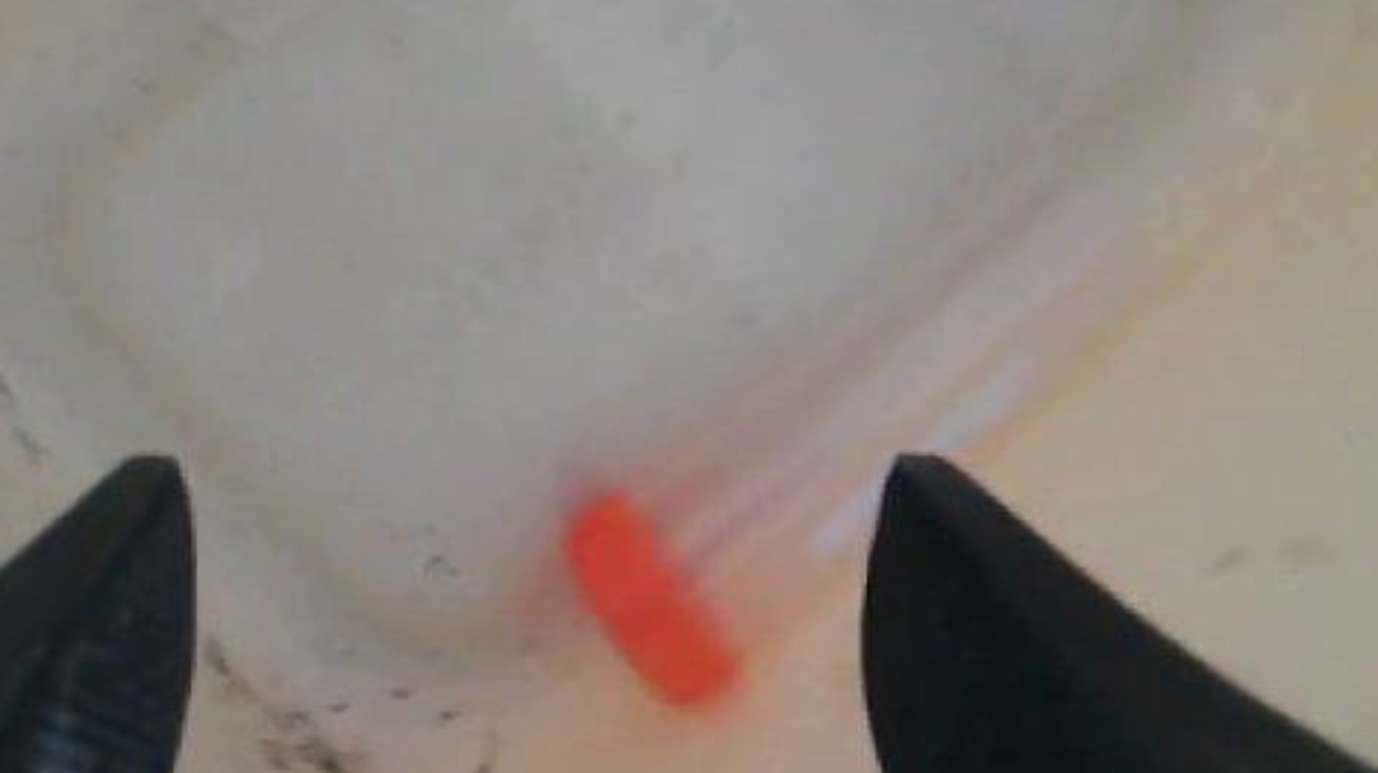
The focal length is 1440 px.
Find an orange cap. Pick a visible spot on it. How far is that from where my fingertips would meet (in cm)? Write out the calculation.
Where the fingertips would meet: pixel (539, 561), depth ≈ 12.0 cm
Orange cap: pixel (650, 606), depth ≈ 24.9 cm
Forward = object depth - fingertip depth = 24.9 - 12.0 = 12.9 cm
Right of the fingertips ≈ 1.9 cm
Down from the fingertips ≈ 4.2 cm
Straight-line distance = sqrt(forward^2 + right^2 + down^2) = sqrt(12.9^2 + 1.9^2 + 4.2^2) = 13.7 cm
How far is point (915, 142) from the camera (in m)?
0.247
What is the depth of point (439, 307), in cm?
24.5
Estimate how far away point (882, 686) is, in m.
0.116
